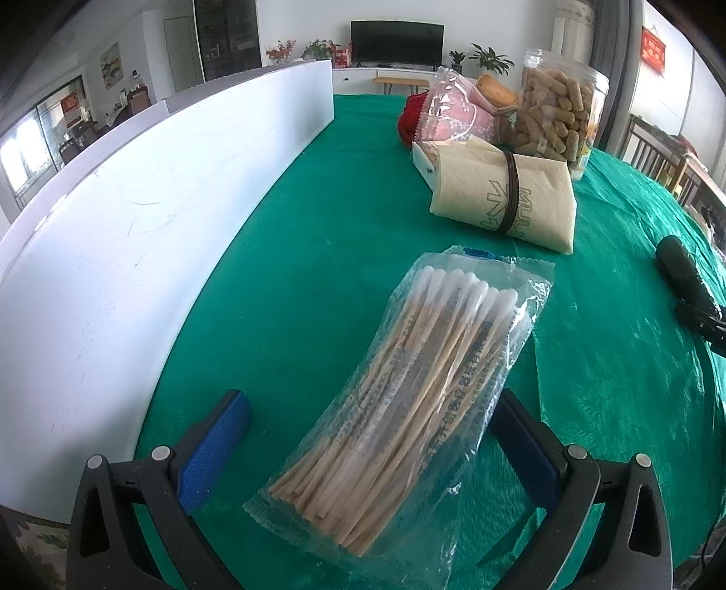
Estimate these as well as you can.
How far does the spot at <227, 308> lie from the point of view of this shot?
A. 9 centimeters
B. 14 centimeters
B.
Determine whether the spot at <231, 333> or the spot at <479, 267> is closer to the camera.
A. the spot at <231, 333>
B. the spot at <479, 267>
B.
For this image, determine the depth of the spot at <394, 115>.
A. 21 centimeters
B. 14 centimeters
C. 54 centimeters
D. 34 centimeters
D.
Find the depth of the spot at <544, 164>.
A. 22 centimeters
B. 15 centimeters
B.
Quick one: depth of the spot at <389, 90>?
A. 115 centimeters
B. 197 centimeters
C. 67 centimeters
B.
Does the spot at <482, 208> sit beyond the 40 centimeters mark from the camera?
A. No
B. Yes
A.
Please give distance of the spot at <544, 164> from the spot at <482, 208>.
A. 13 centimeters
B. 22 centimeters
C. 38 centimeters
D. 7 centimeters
D.
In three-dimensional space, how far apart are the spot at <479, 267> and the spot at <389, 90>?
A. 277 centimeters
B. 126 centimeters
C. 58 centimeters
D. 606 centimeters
A.
